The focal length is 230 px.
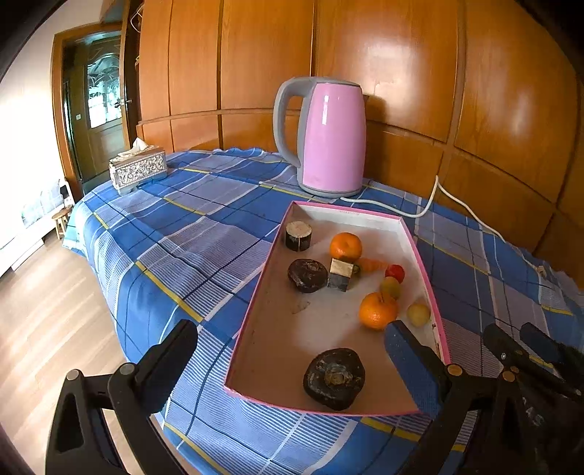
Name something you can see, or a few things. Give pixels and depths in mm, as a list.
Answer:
- dark fruit (334, 378): 147 mm
- pink tray (252, 318): 202 mm

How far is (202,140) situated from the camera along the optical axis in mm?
811

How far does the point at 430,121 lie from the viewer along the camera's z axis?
0.39 meters

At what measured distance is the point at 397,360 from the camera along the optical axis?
3.43 inches

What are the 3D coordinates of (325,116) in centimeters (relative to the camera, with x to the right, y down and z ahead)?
(6.5, -25.2, 35.1)

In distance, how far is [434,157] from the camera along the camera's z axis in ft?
1.43

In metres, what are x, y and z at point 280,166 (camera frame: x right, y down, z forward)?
(-0.026, -0.242, 0.583)

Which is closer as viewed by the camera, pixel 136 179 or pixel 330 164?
pixel 330 164

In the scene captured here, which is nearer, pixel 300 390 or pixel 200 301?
pixel 300 390

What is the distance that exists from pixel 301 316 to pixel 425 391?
0.541 feet

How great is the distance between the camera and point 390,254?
303mm

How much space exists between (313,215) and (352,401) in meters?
0.29

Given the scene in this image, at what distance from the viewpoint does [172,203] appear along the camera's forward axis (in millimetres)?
430

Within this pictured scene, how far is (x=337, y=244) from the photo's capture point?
0.27 metres

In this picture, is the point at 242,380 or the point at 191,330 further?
the point at 242,380

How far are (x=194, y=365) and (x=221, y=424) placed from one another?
0.214 ft

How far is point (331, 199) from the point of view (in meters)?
0.44

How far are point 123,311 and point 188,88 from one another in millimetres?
917
